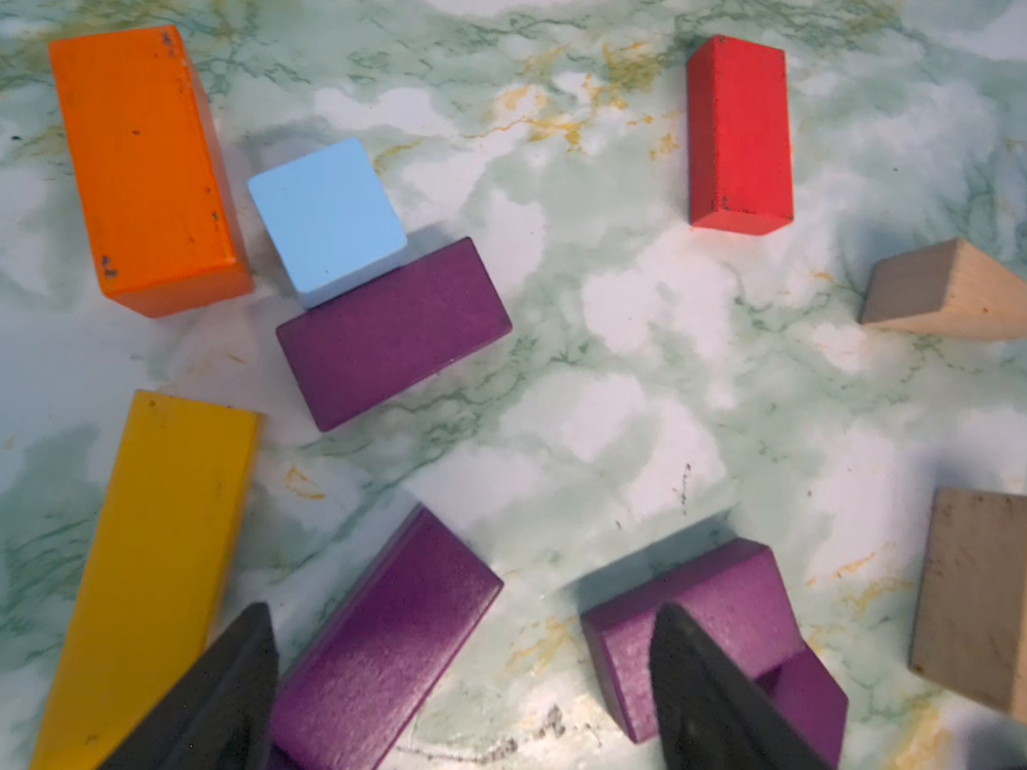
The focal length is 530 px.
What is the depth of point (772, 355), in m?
0.186
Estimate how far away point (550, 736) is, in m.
0.152
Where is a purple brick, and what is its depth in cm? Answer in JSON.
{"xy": [382, 657], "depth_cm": 13.4}
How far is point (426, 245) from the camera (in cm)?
16.8
